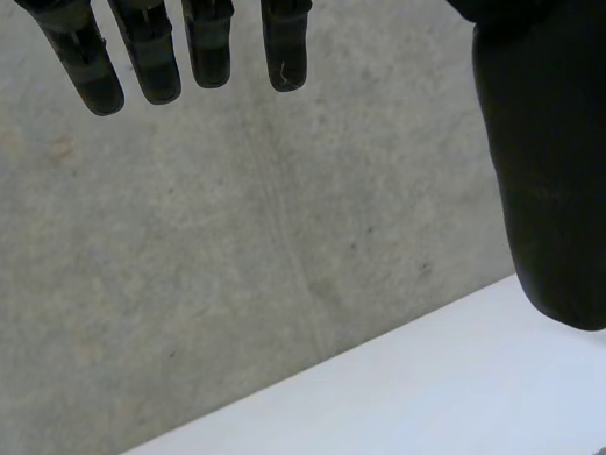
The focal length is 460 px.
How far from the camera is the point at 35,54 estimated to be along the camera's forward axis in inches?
22.14

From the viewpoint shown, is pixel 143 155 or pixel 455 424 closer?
pixel 455 424

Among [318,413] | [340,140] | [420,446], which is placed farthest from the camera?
[340,140]

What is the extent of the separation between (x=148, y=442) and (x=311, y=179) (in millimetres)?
436

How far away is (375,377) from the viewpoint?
24.01 inches

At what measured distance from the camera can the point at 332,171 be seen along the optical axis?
701 mm

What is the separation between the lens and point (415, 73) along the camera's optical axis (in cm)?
74.3

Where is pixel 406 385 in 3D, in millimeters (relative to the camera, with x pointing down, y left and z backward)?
(198, -129, -569)

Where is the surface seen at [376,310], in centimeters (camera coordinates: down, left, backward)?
(13.3, -11.7, -73.4)

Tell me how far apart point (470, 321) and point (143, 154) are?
1.743 ft

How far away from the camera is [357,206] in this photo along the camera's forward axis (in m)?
0.72

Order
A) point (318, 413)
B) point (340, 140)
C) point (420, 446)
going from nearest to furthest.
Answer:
point (420, 446) → point (318, 413) → point (340, 140)

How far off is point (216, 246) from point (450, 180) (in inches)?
15.94

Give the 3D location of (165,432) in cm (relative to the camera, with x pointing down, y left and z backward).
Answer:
(28.5, 19.1, -62.8)

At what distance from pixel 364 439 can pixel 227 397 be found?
0.24 metres

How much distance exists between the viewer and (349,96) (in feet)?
2.32

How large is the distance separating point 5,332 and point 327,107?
1.752 ft

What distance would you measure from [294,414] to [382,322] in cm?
22.7

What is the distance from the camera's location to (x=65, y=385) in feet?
1.93

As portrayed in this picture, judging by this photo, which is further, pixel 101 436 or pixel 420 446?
pixel 101 436

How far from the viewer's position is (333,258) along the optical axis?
27.83 inches

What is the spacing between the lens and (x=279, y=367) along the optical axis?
68.3 cm

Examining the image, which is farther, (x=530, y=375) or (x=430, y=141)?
(x=430, y=141)
